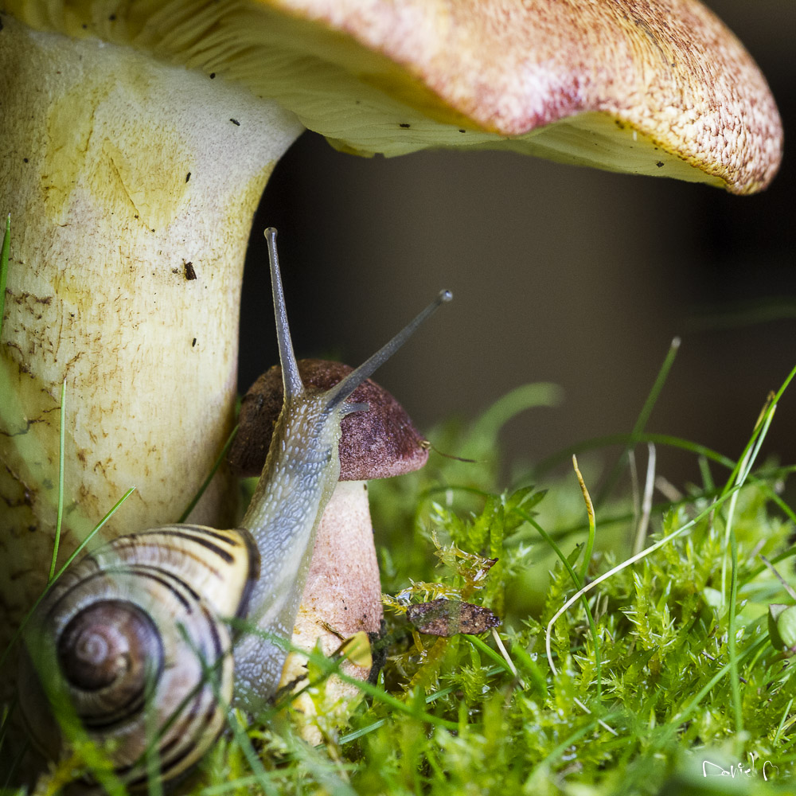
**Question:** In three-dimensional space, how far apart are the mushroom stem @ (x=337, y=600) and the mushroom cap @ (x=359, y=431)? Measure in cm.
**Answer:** 1.5 centimetres.

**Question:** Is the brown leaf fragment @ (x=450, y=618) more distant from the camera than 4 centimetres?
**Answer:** Yep.

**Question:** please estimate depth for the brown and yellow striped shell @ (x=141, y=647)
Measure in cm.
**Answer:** 7.9 centimetres.

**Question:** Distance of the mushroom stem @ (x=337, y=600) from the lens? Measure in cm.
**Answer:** 9.7 centimetres.

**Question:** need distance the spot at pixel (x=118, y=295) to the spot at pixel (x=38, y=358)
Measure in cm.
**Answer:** 0.8 centimetres.

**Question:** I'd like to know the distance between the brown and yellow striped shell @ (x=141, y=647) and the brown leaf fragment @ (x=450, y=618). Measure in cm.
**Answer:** 2.6 centimetres.

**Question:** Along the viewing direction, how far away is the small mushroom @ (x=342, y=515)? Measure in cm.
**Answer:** 10.0 centimetres.

